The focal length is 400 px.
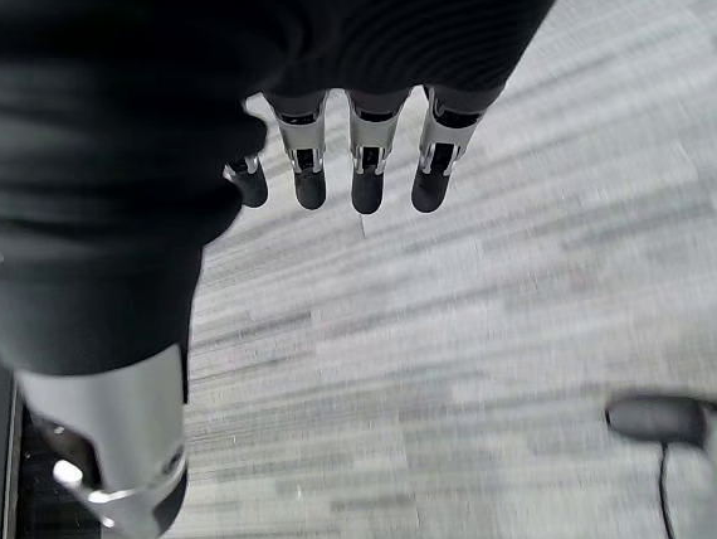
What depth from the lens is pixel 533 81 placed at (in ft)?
2.208

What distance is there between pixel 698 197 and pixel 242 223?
0.768 metres

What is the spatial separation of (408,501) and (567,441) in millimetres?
243

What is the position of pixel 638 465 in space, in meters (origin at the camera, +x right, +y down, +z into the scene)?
(0.350, 0.246, 0.500)

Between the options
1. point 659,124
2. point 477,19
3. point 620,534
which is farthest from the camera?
point 659,124

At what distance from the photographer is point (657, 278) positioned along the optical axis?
550 mm

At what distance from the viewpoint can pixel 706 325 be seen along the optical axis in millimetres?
519

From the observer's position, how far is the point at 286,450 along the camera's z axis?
684 millimetres

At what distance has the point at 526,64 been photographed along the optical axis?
683 mm

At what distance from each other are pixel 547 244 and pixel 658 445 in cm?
29.0

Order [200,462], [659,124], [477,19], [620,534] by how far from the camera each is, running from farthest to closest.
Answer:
[200,462] → [659,124] → [620,534] → [477,19]

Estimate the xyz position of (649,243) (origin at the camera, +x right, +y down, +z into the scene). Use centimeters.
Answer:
(39.2, -3.3, 56.3)

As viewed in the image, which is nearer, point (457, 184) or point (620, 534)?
point (620, 534)

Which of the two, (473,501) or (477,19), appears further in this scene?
(473,501)

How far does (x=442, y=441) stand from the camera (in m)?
0.586

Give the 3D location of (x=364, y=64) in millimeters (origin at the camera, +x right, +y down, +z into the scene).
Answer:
(1, -39, 81)

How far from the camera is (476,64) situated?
0.281 ft

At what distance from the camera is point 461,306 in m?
0.623

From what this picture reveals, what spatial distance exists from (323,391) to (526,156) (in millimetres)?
503

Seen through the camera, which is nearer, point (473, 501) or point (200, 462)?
point (473, 501)

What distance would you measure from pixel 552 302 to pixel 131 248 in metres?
0.607

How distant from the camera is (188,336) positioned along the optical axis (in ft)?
0.264
